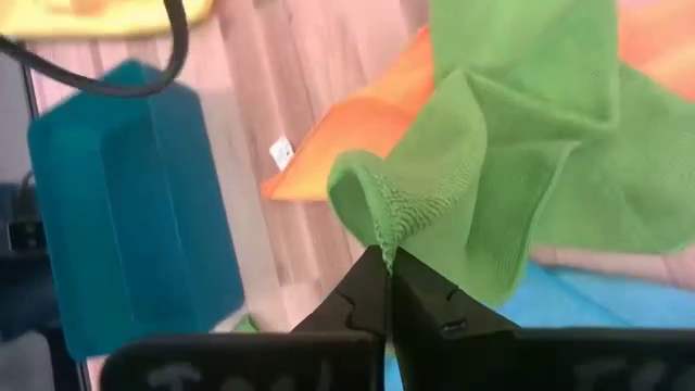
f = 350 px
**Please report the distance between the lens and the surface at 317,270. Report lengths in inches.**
I'd estimate 12.3 in.

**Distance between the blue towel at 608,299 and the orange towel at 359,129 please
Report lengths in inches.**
Roughly 8.2 in.

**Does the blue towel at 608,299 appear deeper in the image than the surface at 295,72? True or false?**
False.

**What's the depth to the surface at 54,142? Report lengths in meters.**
Approximately 0.382 m.

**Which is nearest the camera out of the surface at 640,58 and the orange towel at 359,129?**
Going with the surface at 640,58.

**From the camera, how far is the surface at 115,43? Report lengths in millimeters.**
I'd estimate 409 mm.

